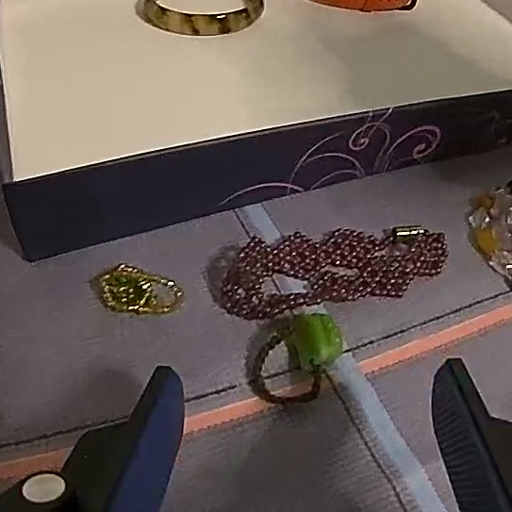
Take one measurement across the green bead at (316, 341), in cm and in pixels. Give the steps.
True size ≈ 1.5 cm
Edges: (304, 314), (327, 367)
Size in the image = √((327 − 304)² + (367 − 314)²) = 58 px
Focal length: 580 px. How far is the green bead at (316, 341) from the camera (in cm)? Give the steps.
Depth = focal length × true size ÷ size in the image = 580 × 1.5 ÷ 58 = 15.0 cm
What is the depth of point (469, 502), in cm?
9.0
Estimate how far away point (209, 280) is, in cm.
17.0
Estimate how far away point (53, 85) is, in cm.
22.5
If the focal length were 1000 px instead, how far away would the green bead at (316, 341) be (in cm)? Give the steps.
Depth = focal length × true size ÷ size in the image = 1000 × 1.5 ÷ 58 = 25.9 cm
